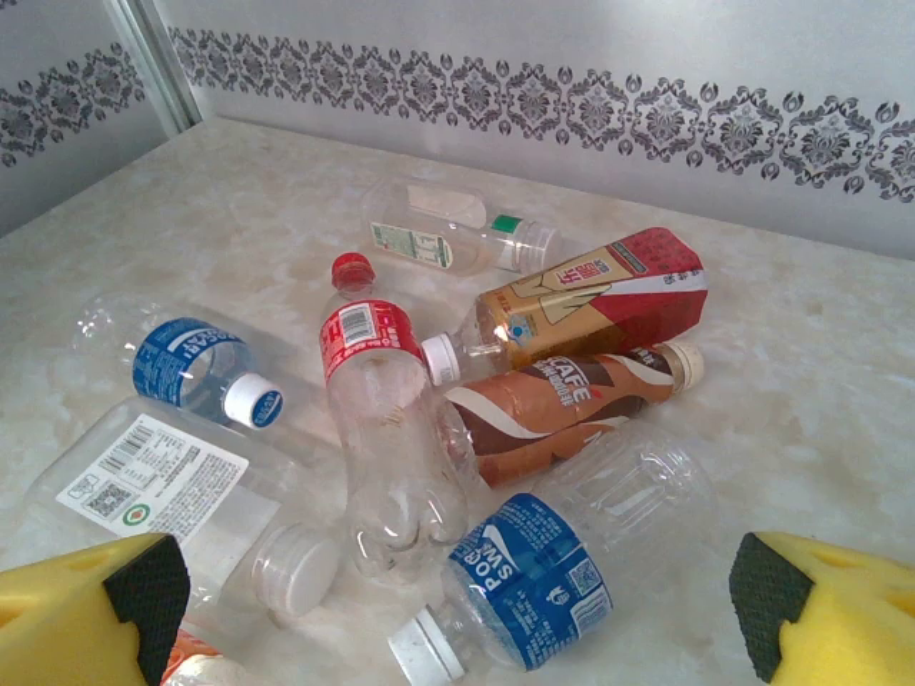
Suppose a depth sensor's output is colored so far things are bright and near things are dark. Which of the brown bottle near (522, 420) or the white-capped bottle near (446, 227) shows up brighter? The white-capped bottle.
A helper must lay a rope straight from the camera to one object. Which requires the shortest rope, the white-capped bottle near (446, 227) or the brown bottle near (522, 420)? The brown bottle.
